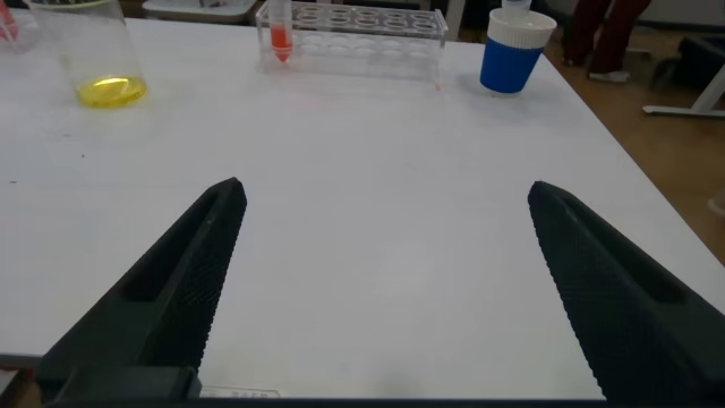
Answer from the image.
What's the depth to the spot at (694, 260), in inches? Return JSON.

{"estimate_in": 11.8}

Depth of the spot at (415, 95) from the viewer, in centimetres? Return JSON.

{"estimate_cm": 48.0}

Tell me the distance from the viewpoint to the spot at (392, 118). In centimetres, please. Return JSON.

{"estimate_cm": 43.7}

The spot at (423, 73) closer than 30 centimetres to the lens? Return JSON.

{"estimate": false}

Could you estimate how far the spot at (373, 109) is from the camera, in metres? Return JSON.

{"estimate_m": 0.448}

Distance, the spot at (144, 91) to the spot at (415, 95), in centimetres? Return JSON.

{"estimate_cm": 33.6}

